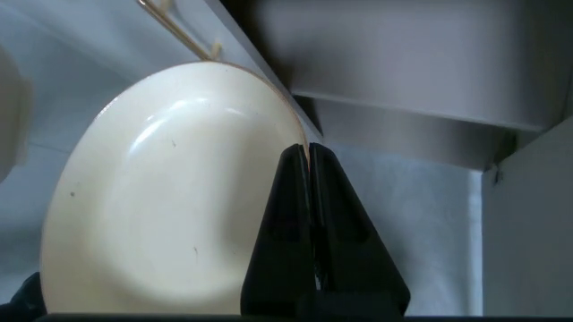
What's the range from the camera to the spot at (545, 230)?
about 14 inches

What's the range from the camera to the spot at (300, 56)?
about 22 inches

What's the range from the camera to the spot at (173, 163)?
about 7 inches

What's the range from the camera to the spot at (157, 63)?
about 19 inches

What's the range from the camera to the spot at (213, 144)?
about 7 inches

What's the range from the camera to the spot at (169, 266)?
about 7 inches

